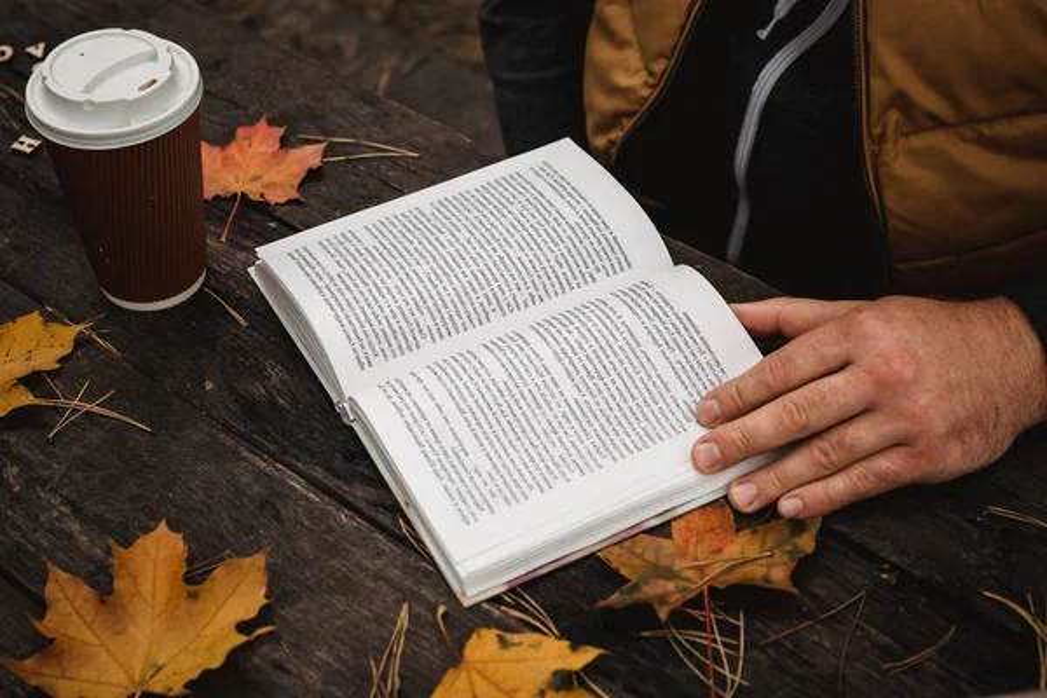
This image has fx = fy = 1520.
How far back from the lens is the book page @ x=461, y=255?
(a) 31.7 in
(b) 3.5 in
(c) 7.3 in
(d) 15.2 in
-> a
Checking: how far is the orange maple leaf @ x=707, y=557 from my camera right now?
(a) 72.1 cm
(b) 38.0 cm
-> a
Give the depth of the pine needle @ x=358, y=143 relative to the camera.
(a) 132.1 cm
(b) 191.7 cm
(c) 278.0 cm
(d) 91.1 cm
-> d
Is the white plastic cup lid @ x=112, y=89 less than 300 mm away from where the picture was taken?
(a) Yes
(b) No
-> b
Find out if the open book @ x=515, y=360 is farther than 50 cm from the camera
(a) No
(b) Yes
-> b
